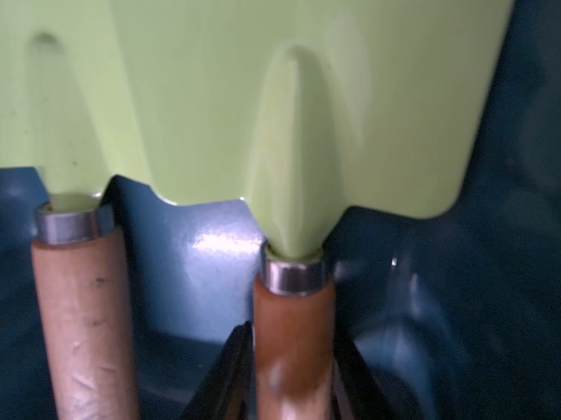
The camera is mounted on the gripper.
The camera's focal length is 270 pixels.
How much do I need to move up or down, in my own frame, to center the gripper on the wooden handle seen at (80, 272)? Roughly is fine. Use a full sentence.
In the gripper's own frame, the wooden handle seen at (80, 272)'s up/down displacement from the approach line is 3 cm up.
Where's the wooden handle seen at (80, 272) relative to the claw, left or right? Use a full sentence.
The wooden handle seen at (80, 272) lies to the gripper's left.
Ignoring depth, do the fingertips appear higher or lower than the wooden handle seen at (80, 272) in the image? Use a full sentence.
In the image, the fingertips appear lower than the wooden handle seen at (80, 272).
